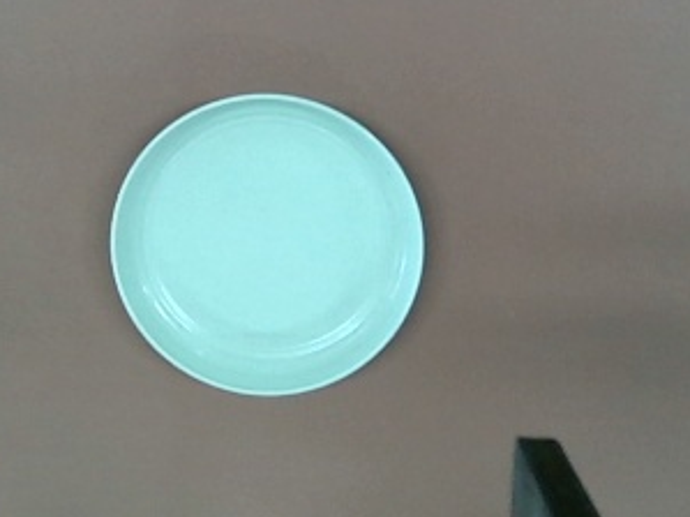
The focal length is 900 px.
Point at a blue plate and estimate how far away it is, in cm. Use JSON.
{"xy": [268, 234], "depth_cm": 58.4}
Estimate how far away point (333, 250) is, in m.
0.584
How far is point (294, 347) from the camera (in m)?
0.595
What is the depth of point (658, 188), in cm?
57.4
